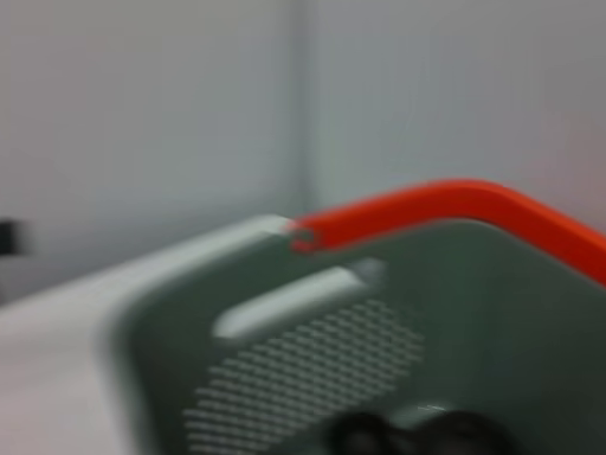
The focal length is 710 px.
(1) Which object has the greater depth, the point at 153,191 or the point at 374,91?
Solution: The point at 153,191.
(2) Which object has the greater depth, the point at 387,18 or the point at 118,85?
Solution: The point at 118,85.
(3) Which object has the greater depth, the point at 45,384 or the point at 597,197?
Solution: The point at 45,384.
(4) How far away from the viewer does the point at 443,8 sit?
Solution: Approximately 0.533 meters.
